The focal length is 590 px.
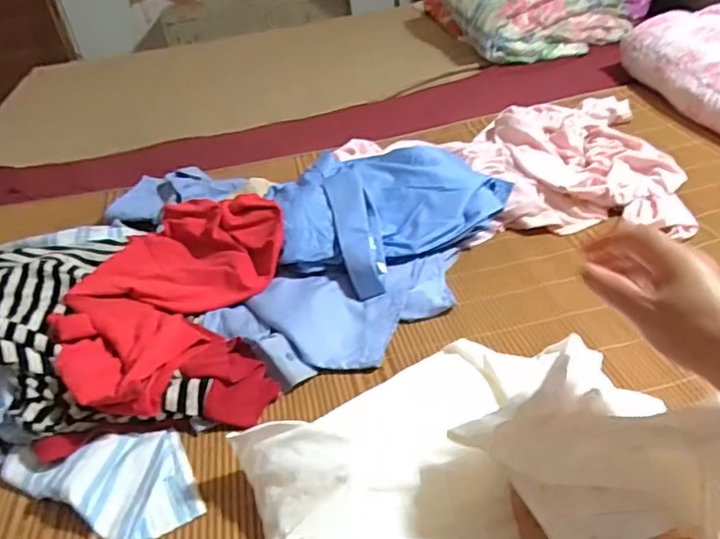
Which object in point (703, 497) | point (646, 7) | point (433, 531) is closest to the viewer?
point (703, 497)

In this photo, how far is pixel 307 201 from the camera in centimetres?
78.7

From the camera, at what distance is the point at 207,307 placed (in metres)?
0.73

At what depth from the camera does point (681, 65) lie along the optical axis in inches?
43.08

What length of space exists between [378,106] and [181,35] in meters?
1.49

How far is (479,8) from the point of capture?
4.866 feet

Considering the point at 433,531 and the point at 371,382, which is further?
the point at 371,382

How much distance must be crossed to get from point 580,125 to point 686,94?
0.742 feet

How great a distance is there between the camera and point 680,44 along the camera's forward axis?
3.701 ft

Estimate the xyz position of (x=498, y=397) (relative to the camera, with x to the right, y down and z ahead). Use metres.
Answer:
(0.139, 0.128, 0.580)

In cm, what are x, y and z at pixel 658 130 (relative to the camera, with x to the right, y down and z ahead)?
(55.8, -26.1, 107.1)

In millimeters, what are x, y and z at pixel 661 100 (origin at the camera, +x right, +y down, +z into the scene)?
(612, -343, 1162)

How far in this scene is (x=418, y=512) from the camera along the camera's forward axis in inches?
17.96

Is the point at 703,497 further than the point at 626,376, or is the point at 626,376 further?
the point at 626,376

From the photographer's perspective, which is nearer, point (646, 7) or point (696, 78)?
point (696, 78)

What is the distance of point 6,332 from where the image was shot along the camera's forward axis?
24.77 inches

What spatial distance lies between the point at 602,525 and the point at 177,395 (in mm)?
411

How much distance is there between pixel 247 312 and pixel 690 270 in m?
0.50

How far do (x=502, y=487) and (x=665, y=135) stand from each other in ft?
2.83

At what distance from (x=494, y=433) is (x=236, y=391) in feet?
0.94

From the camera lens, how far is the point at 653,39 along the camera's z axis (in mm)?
1191

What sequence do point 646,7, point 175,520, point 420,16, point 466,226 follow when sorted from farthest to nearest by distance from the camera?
1. point 420,16
2. point 646,7
3. point 466,226
4. point 175,520

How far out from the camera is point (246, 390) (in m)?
0.62
